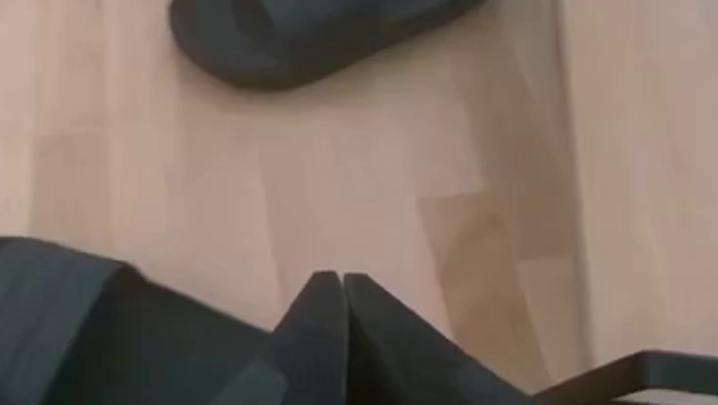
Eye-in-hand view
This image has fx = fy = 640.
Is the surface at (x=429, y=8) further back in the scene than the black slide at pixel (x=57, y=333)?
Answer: Yes.
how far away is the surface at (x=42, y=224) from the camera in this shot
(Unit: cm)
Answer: ~36.2 cm.
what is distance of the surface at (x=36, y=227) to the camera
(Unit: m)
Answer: ~0.361 m.
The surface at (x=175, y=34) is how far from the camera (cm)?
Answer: ~40.7 cm.
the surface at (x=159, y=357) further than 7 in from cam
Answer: Yes.
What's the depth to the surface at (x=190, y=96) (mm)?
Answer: ~414 mm.
